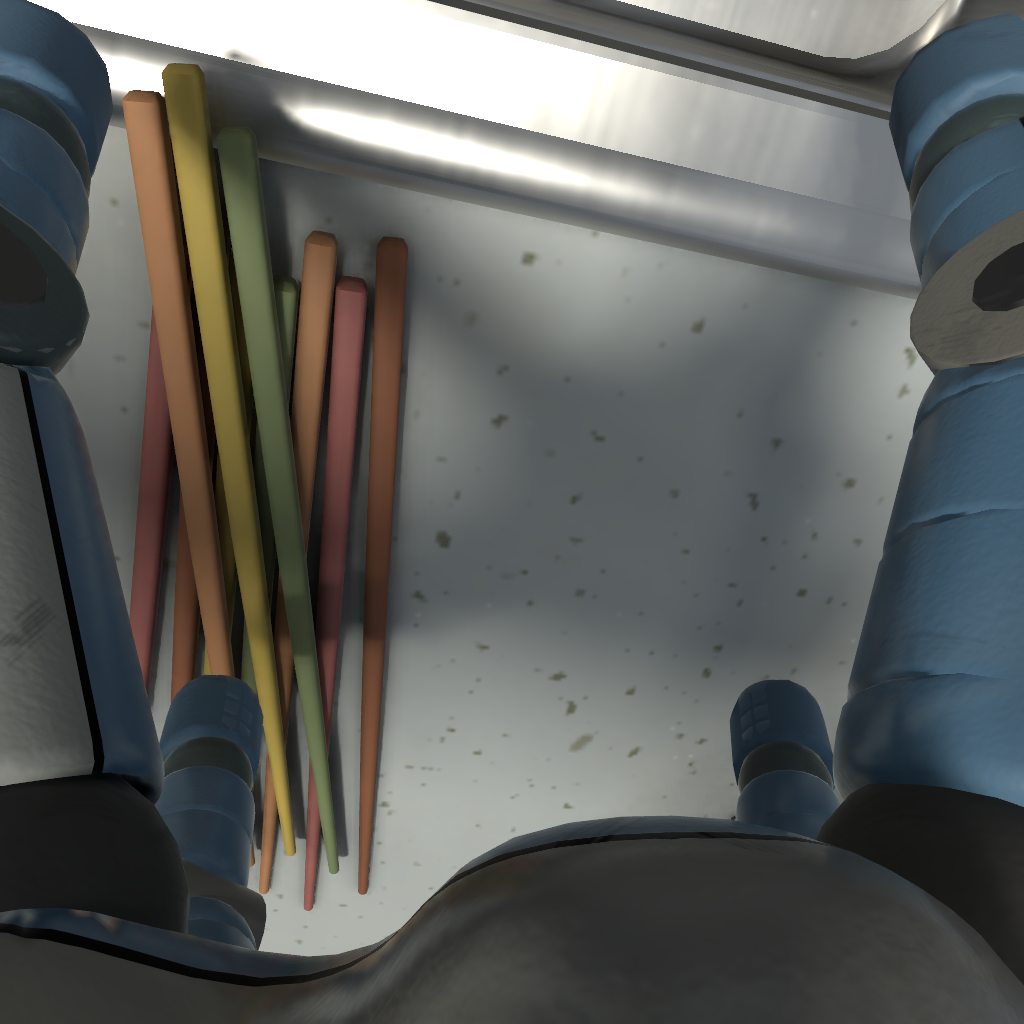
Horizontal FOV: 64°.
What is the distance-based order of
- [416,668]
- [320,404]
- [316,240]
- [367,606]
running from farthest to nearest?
[416,668] → [367,606] → [320,404] → [316,240]

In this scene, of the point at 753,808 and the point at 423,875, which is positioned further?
the point at 423,875

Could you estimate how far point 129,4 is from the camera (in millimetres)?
161

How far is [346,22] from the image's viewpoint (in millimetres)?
166

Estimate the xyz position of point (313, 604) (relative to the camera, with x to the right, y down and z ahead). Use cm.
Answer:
(-5.9, 2.8, 24.2)

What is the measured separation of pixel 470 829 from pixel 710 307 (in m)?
0.205

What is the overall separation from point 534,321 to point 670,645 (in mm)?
117

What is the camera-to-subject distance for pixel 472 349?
0.675 ft

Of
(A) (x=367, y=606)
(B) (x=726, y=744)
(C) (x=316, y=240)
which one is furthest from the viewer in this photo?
(B) (x=726, y=744)

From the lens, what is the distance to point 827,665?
0.273 metres

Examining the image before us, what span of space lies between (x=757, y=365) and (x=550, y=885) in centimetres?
19.9

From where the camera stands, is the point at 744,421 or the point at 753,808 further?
the point at 744,421

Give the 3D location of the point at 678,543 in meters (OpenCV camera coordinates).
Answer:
(0.050, 0.009, 0.242)

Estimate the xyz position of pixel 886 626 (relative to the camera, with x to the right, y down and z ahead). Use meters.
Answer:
(0.028, 0.009, 0.061)

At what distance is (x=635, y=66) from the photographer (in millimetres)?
174

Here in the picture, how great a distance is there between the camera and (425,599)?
24.5cm

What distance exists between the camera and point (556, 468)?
0.740 feet

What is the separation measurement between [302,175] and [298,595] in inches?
4.23

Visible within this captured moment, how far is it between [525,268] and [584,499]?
0.068 m

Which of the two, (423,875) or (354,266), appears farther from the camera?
(423,875)

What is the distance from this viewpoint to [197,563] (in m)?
0.215

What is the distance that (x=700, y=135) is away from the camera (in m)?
0.182

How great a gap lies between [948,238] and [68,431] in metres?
0.088
